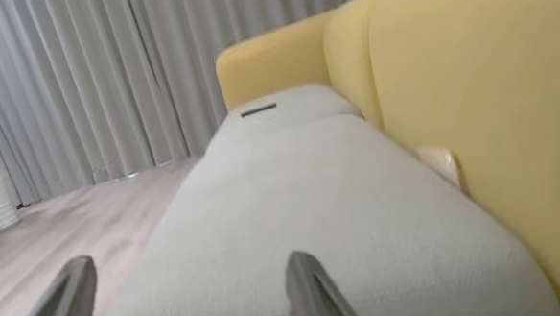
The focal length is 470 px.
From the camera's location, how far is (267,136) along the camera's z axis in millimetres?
1461

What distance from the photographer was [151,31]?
3.622 m

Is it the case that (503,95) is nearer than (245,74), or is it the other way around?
(503,95)

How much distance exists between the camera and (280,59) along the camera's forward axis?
2.799 metres

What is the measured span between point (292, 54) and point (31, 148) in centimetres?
242.3

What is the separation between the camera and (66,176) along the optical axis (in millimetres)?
3833

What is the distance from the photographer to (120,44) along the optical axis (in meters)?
3.627

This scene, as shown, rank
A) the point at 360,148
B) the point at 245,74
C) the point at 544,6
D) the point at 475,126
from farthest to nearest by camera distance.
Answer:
1. the point at 245,74
2. the point at 360,148
3. the point at 475,126
4. the point at 544,6

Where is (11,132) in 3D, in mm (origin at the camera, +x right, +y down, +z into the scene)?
(-2264, -250, 3752)

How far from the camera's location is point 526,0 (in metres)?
0.560

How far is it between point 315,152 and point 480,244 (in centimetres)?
55.6

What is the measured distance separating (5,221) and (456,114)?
3.231 m

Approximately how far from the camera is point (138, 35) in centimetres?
362.2

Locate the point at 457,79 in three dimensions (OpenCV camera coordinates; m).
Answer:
(0.259, -0.113, 0.795)

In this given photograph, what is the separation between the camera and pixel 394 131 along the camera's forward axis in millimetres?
1379

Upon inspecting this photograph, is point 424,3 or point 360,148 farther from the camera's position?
point 360,148

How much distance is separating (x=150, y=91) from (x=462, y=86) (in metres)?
3.219

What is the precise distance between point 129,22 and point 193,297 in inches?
133.44

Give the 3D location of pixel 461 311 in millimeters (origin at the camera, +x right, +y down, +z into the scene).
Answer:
(192, 165, 531)

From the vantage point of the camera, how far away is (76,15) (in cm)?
357.4

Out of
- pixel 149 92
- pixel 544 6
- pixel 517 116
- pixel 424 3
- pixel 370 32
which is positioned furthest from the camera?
pixel 149 92

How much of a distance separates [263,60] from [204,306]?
93.05 inches
